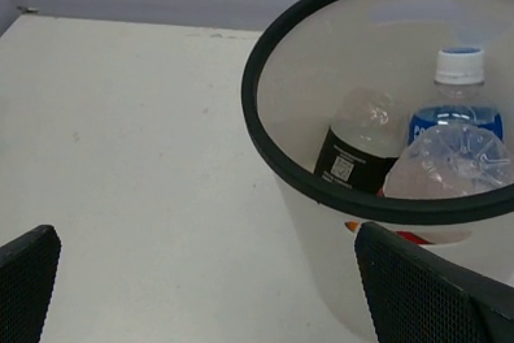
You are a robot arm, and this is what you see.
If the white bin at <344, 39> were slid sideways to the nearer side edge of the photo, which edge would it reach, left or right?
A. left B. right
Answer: B. right
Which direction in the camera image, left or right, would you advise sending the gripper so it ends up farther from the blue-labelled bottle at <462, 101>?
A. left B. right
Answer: A. left
